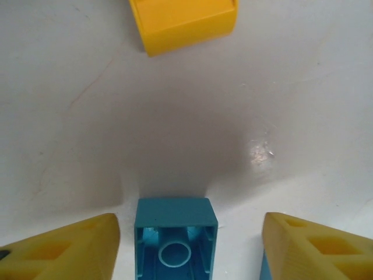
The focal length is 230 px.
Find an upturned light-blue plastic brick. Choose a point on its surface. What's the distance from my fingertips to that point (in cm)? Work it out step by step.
Where the fingertips would meet: pixel (190, 224), depth: about 9.4 cm
Upturned light-blue plastic brick: pixel (175, 234), depth: about 9.1 cm
Ahead = object depth - fingertip depth = 9.1 - 9.4 = -0.3 cm
Right of the fingertips: about -0.6 cm
Down from the fingertips: about 0.3 cm
Distance = sqrt(ahead^2 + right^2 + down^2) = sqrt((-0.3)^2 + (-0.6)^2 + 0.3^2) = 0.7 cm
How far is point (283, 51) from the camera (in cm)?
9.3
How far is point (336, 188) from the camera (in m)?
0.116
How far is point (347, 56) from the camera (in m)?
0.097
